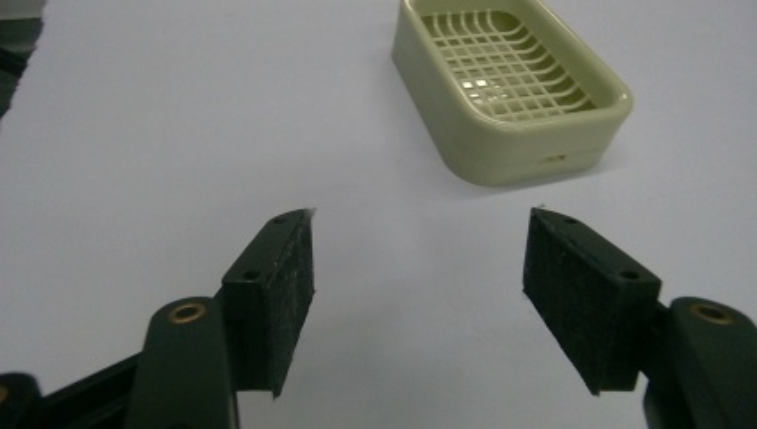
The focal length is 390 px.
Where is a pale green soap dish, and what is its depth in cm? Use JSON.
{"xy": [524, 102], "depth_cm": 19.2}
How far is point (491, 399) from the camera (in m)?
0.127
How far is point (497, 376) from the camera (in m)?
0.131
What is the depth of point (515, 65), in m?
0.211
